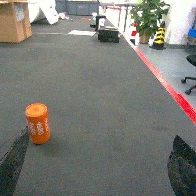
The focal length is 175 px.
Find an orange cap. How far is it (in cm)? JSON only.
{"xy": [37, 122], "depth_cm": 35.4}
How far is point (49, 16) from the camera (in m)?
1.854
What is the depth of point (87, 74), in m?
0.743
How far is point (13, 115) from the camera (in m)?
0.476
